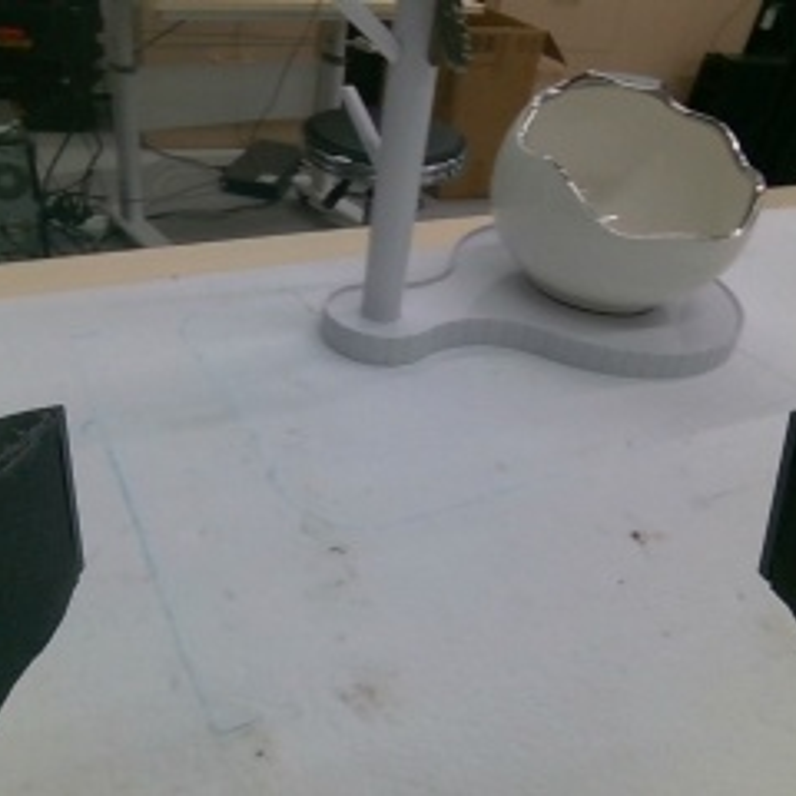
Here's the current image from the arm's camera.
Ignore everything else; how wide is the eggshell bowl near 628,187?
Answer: Approximately 12.7 centimetres.
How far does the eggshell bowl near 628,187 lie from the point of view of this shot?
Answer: 42.0 centimetres.
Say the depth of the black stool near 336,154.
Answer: I'd say 125.8 centimetres.
